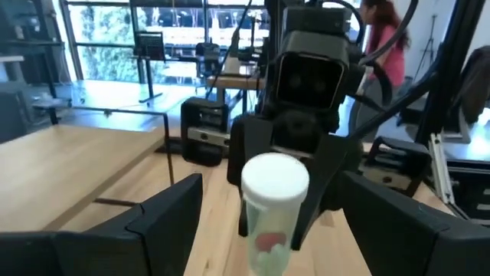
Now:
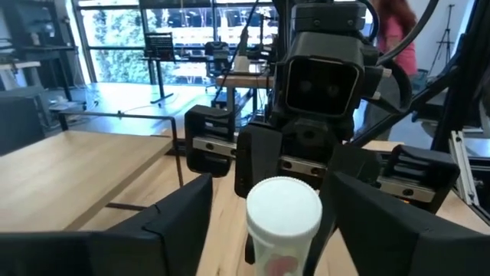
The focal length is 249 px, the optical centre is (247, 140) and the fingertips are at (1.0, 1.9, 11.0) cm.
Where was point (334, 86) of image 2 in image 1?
[322, 82]
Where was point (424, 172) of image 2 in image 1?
[402, 161]
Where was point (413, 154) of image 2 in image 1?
[391, 144]
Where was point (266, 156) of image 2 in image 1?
[257, 145]
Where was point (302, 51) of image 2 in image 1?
[292, 48]
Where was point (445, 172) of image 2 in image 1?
[420, 165]
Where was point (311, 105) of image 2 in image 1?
[300, 102]
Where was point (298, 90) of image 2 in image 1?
[288, 85]
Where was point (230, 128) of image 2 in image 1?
[223, 120]
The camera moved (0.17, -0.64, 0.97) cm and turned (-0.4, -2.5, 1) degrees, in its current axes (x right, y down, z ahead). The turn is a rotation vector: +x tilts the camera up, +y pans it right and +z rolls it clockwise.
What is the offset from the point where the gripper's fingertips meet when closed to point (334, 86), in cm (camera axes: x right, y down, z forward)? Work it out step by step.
Match in image 1: (322, 82)
Lens distortion: small
Corrected for the turn = (322, 82) rotated by (0.4, 2.5, -1) degrees = (333, 78)
Parallax in y = 78 - 86 = -8 px, too small to triangulate
Depth: about 16.6 cm
Right of the camera = (x - centre x) * depth / focal length = (334 - 247) * 16.6 / 249 = 5.8 cm
Down from the camera = (y - centre y) * depth / focal length = (86 - 140) * 16.6 / 249 = -3.6 cm
From the fingertips = (right, down, depth) - fingertips = (5.8, -3.6, 16.6) - (1.0, 1.9, 11.0) = (4.8, -5.5, 5.6) cm
Would the fingertips close on that exact spot? no
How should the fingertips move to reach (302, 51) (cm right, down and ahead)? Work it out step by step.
Match in image 1: (292, 48)
Lens distortion: small
Corrected for the turn = (292, 48) rotated by (0.4, 2.5, -1) degrees = (302, 44)
Parallax in y = 44 - 51 = -7 px, too small to triangulate
Depth: about 15.7 cm
Right of the camera = (x - centre x) * depth / focal length = (302 - 247) * 15.7 / 249 = 3.5 cm
Down from the camera = (y - centre y) * depth / focal length = (51 - 140) * 15.7 / 249 = -5.6 cm
From the fingertips = (right, down, depth) - fingertips = (3.5, -5.6, 15.7) - (1.0, 1.9, 11.0) = (2.5, -7.5, 4.7) cm
Would the fingertips close on that exact spot? no
